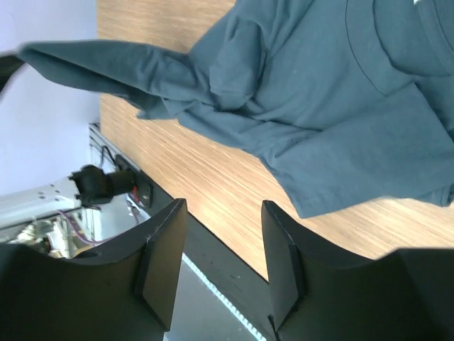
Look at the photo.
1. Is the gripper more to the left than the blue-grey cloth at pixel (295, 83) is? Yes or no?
yes
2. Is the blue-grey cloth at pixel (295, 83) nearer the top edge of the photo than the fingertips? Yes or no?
yes
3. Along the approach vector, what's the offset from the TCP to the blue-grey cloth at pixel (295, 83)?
approximately 21.8 cm
